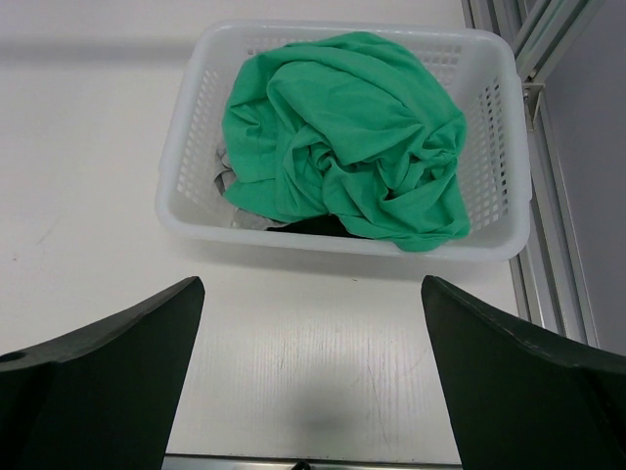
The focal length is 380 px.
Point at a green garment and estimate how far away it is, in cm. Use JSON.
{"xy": [342, 127], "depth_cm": 32.2}
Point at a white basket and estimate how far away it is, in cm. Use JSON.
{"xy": [470, 61], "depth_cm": 43.1}
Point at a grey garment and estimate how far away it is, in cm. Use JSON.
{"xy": [245, 219], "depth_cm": 37.8}
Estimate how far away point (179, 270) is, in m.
0.446
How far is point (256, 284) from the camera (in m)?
0.437
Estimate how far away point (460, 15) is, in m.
0.563
